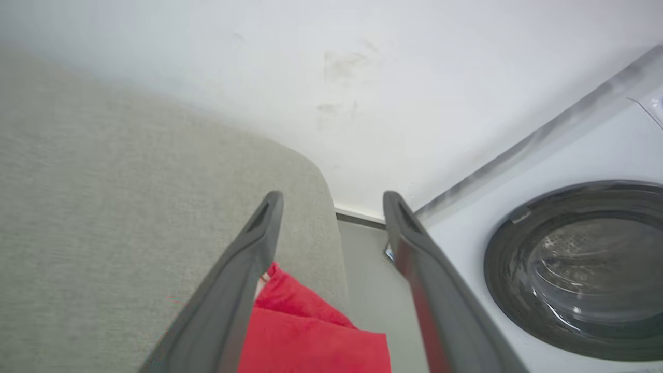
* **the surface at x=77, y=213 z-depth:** 19.8 centimeters
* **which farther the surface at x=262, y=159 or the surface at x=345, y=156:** The surface at x=345, y=156
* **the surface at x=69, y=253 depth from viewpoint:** 18.0 centimeters
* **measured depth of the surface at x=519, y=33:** 44.2 centimeters
